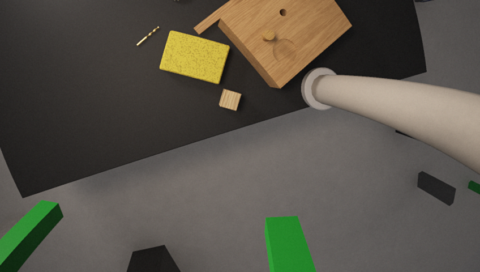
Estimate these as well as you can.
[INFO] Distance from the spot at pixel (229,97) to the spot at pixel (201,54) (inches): 4
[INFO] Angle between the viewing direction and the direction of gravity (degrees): 17
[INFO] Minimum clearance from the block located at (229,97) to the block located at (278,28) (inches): 2
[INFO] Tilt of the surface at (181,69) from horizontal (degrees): 1
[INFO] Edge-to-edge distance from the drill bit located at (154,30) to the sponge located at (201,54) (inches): 1
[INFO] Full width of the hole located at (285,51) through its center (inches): 2
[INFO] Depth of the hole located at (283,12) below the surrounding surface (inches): 1
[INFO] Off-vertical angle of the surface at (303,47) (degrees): 90
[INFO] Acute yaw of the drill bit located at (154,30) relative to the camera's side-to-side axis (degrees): 38
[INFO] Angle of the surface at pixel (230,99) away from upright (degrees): 90
